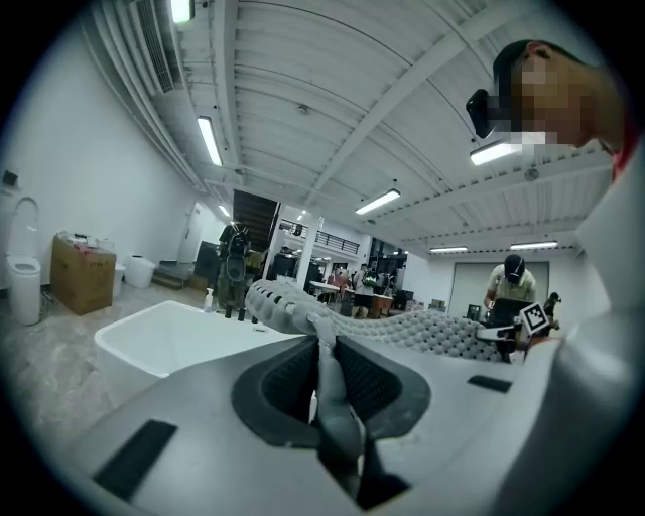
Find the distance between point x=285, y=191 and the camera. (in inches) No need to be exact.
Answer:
Point x=285, y=191 sits 145 inches from the camera.
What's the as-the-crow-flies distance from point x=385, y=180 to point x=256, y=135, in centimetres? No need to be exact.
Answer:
Measured in 3D, the distance from point x=385, y=180 to point x=256, y=135 is 236 centimetres.
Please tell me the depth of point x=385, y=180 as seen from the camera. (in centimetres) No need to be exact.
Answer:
The camera is separated from point x=385, y=180 by 250 centimetres.
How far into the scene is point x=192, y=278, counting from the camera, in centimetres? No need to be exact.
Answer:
From the lens, point x=192, y=278 is about 283 centimetres away.
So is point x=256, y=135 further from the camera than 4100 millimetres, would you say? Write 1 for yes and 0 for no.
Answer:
0
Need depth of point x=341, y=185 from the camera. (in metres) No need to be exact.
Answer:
The distance between the lens and point x=341, y=185 is 3.05 metres.
